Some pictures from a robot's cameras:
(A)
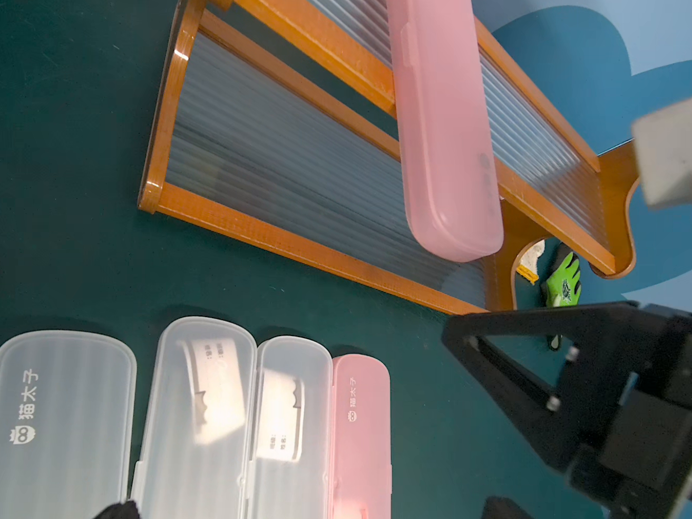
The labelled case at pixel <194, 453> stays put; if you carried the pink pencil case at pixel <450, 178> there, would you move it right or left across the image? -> left
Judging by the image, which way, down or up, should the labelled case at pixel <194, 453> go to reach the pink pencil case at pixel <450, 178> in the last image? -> up
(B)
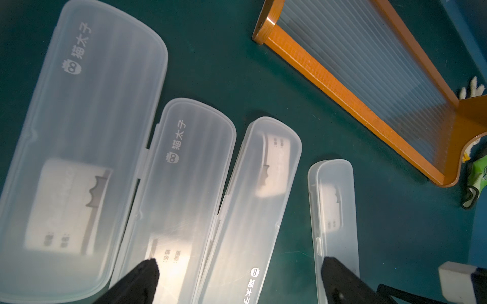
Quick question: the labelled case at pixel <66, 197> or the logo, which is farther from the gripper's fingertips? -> logo
